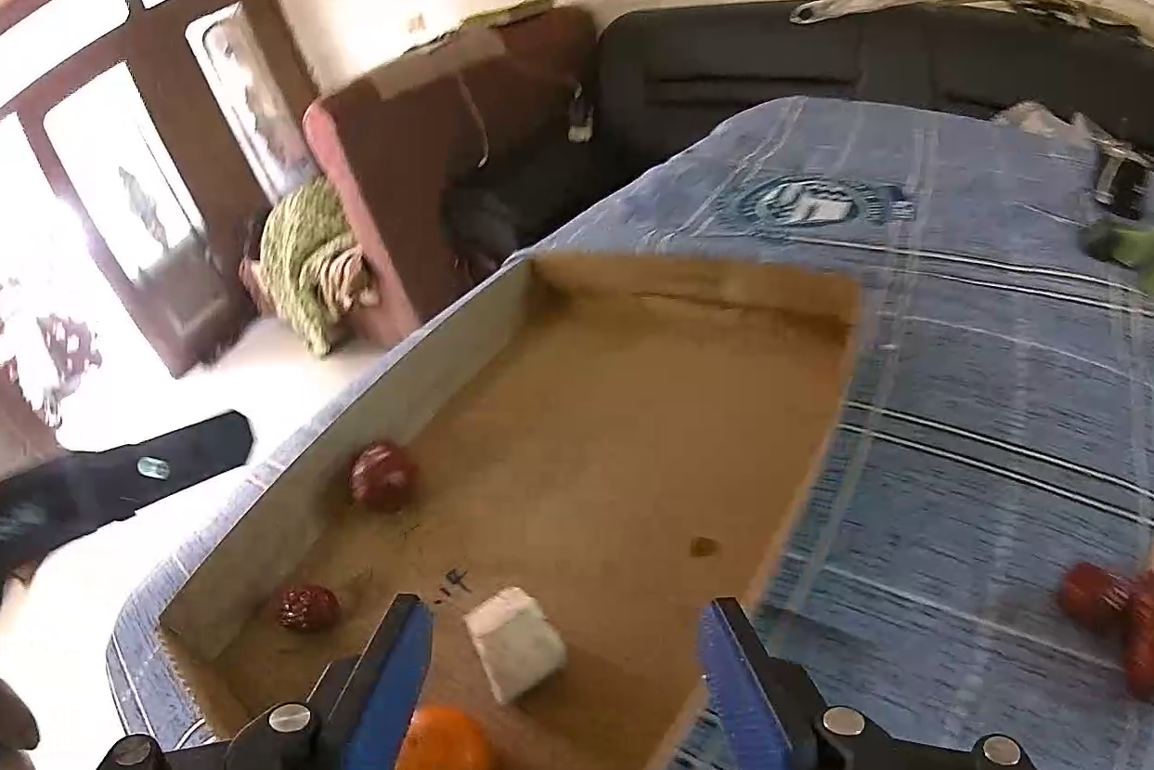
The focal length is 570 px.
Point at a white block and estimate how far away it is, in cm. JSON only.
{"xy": [514, 645], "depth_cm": 16.2}
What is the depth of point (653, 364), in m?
0.281
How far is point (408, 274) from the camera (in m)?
1.492
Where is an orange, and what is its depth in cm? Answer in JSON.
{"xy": [440, 756], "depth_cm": 14.5}
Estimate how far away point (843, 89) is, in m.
0.987
